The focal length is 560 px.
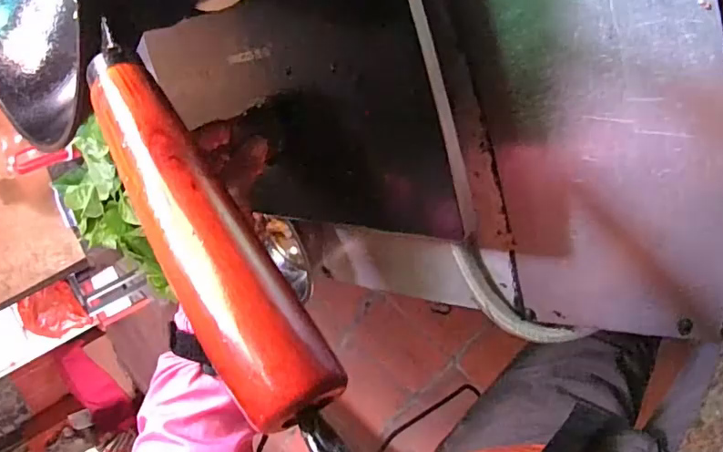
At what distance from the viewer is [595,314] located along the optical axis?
421mm

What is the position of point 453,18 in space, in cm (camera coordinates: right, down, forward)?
(6.9, -14.9, 38.4)

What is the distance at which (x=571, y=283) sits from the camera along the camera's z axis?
0.42 metres

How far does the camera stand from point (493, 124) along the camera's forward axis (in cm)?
40.3

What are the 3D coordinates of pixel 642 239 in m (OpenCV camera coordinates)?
(0.195, 0.014, 0.355)

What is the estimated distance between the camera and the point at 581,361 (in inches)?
23.38

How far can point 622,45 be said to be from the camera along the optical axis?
0.30m

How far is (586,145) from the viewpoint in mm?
357

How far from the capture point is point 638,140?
32.6 cm

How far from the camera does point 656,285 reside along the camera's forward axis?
1.200 ft

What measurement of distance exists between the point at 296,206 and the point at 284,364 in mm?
396

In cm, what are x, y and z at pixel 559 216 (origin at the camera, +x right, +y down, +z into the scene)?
(14.8, -0.4, 39.9)

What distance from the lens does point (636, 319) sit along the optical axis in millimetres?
395
